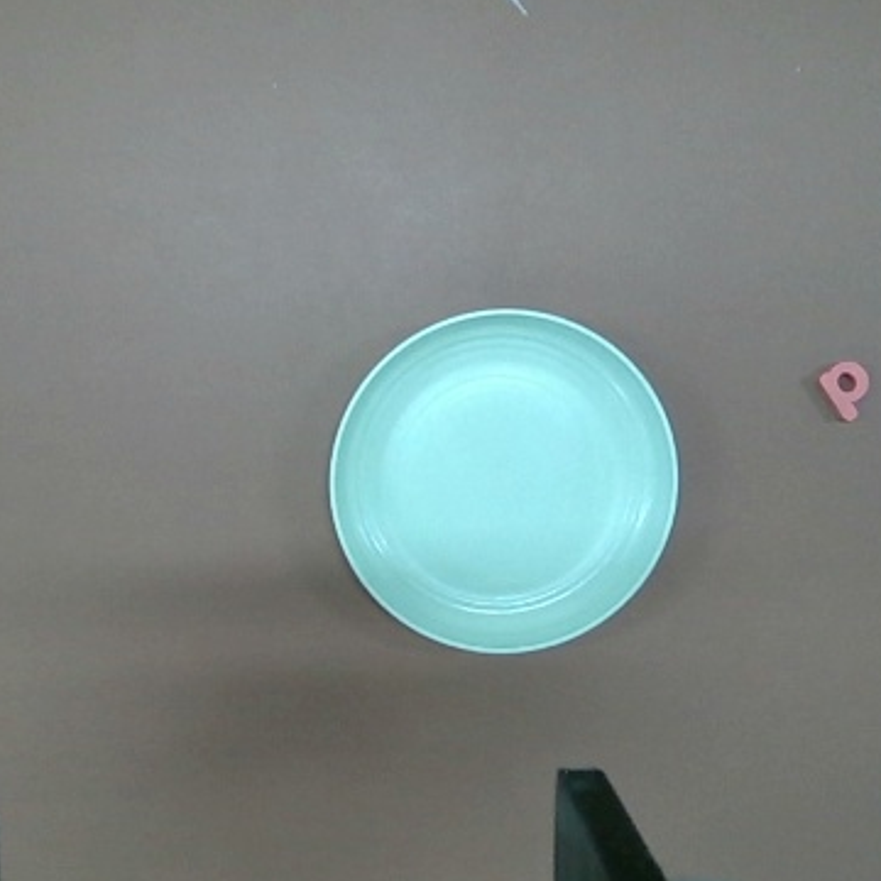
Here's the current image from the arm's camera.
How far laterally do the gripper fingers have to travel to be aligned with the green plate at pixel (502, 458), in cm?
right by 10.6
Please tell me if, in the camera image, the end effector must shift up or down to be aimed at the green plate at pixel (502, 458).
up
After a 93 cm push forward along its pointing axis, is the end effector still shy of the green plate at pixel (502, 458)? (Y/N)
N
